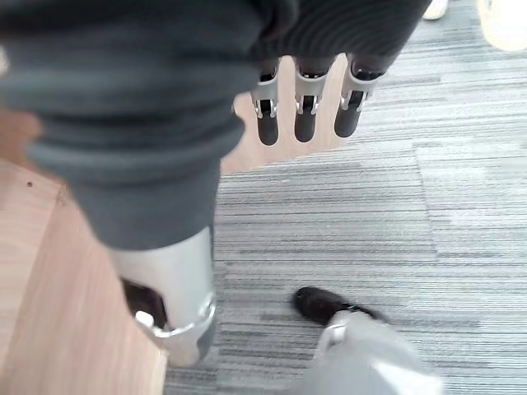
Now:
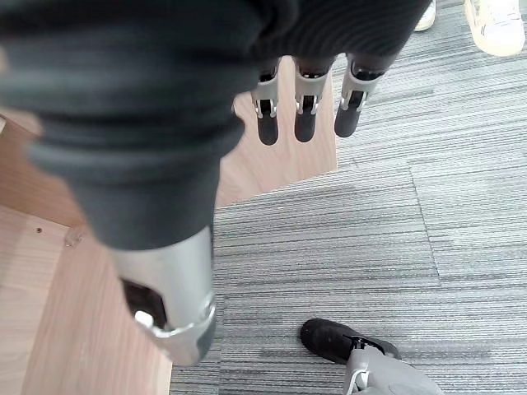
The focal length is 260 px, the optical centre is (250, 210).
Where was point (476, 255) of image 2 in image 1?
[472, 235]
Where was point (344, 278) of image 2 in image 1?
[346, 250]
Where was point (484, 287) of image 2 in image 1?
[478, 264]
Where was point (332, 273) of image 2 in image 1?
[334, 245]
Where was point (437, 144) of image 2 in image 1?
[442, 130]
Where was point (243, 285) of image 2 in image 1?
[245, 253]
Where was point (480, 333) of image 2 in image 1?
[471, 305]
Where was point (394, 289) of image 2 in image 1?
[393, 262]
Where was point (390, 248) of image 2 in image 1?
[392, 225]
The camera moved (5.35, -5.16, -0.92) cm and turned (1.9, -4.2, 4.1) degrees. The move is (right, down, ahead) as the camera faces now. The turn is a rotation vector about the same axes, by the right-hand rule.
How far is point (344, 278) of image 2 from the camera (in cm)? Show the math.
In image 1: (346, 250)
Lens distortion: small
Without the rotation = (346, 250) rotated by (-1.9, 4.2, -4.1) degrees = (372, 252)
Disparity in x = 372 − 344 = 28 px
Pixels from centre = 372 − 250 = 122 px
Depth = (focal length × move right − pixels from centre × move ahead) / disparity = (260 × 5.35 − 122 × (-0.92)) / 28 = (1391 − (-112.24)) / 28 = 1503.24 / 28 = 53.7 cm
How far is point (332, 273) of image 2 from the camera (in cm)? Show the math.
In image 1: (334, 245)
Lens distortion: small
Without the rotation = (334, 245) rotated by (-1.9, 4.2, -4.1) degrees = (359, 248)
Disparity in x = 359 − 332 = 27 px
Pixels from centre = 359 − 250 = 109 px
Depth = (focal length × move right − pixels from centre × move ahead) / disparity = (260 × 5.35 − 109 × (-0.92)) / 27 = (1391 − (-100.28)) / 27 = 1491.28 / 27 = 55.2 cm
